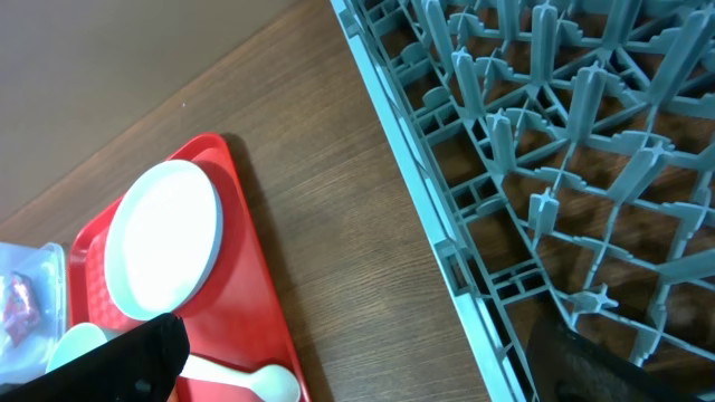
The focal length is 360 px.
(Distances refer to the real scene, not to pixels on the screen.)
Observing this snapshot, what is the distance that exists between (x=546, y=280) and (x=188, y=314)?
0.349m

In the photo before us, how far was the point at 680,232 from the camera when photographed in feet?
0.709

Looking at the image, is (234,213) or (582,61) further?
(234,213)

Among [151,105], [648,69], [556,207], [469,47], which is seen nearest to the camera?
[556,207]

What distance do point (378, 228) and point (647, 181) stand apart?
0.190 m

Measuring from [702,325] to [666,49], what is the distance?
0.589 ft

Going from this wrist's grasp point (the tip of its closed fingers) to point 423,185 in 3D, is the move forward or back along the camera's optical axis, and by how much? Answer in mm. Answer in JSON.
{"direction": "forward", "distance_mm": 111}

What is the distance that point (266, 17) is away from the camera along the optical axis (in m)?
0.454

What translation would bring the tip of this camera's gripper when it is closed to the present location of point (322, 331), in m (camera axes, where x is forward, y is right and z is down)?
(0.224, -0.027, 0.081)

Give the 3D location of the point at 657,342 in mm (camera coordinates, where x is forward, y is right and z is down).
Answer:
(199, 168, 79)

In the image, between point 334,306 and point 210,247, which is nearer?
point 334,306

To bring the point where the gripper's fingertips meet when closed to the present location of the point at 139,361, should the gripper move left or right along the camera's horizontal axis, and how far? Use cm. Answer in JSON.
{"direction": "left", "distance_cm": 4.5}

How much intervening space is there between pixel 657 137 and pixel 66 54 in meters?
0.571

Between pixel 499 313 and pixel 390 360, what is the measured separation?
95mm

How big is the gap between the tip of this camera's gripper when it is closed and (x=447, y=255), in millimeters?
112

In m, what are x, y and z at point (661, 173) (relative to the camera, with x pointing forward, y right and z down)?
(0.240, 0.206, -0.018)

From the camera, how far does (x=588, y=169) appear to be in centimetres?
25.8

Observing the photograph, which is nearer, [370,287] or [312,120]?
[370,287]

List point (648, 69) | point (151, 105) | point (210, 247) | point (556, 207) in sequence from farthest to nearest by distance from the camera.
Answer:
point (151, 105) → point (210, 247) → point (648, 69) → point (556, 207)

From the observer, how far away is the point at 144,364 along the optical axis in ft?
0.255

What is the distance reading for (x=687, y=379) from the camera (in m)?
0.208

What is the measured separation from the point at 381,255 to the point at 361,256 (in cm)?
1.9

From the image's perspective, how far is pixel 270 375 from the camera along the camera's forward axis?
312 mm

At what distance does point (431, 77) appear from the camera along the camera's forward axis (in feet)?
1.079

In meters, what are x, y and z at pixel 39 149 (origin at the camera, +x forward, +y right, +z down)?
(0.523, -0.458, -0.074)

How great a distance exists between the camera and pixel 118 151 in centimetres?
53.3

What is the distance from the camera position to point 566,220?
0.256 m
